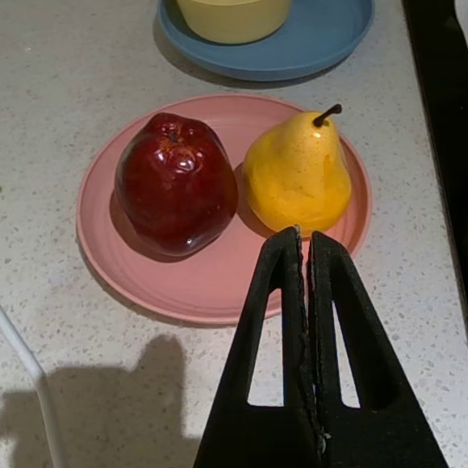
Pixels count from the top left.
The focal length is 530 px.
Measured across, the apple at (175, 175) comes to 3 in.
